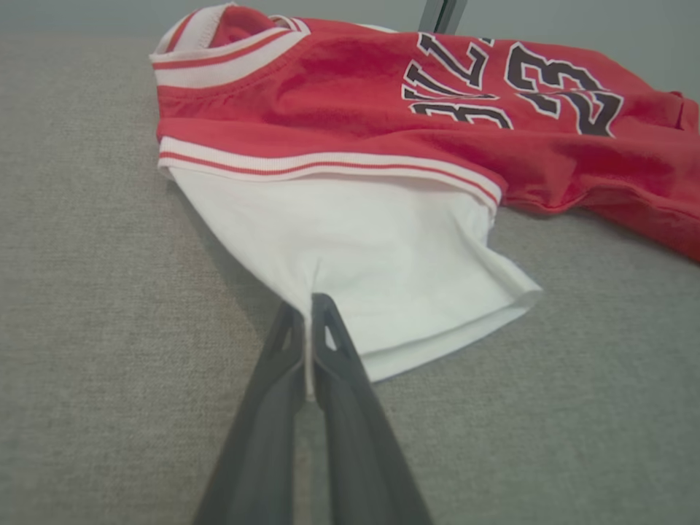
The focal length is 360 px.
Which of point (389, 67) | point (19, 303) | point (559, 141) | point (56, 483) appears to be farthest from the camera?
point (389, 67)

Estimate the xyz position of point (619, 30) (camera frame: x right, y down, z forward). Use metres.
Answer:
(0.483, -0.415, 0.658)

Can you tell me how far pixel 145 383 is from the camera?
108 millimetres

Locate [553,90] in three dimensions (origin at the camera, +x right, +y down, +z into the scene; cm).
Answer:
(14.3, -12.1, 26.2)

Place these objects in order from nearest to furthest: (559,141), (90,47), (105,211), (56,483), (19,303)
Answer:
(56,483)
(19,303)
(105,211)
(559,141)
(90,47)

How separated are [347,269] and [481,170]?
87 millimetres

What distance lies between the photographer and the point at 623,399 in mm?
143

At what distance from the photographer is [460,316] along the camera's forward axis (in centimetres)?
13.7

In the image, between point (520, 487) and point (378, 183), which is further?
point (378, 183)

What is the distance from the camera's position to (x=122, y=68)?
23.1cm

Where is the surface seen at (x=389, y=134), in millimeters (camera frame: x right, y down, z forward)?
(19, -63, 179)

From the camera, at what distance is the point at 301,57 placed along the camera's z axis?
184 mm

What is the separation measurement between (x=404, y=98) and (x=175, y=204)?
5.84 inches

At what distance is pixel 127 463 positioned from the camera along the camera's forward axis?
0.315ft

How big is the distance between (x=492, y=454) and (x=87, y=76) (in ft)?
0.989

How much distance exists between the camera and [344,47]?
7.55 inches

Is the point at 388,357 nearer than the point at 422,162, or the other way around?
the point at 388,357

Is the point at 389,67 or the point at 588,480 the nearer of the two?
the point at 588,480

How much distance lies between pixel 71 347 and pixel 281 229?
81mm

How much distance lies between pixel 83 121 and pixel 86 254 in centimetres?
9.9

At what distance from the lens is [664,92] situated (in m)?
0.273

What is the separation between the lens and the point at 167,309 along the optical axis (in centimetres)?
12.3
